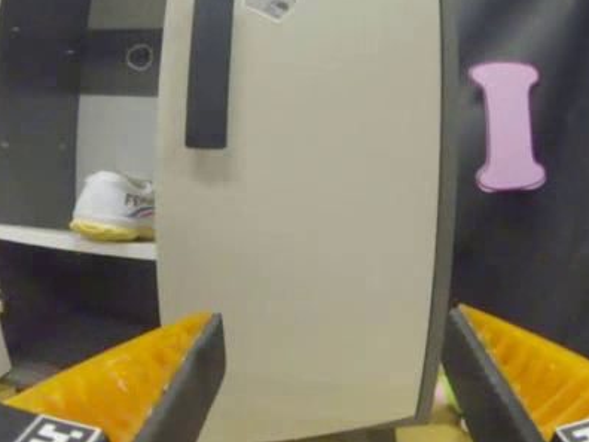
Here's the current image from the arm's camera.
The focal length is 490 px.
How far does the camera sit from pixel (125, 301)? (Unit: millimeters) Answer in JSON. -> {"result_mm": 733}
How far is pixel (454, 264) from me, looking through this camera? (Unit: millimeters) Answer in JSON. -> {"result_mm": 951}
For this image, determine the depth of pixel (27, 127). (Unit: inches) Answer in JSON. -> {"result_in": 21.6}
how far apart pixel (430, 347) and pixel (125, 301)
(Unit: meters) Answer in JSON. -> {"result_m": 0.491}
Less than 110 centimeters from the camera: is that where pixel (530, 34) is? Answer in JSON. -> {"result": true}
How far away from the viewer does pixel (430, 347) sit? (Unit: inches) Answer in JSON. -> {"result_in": 17.9}
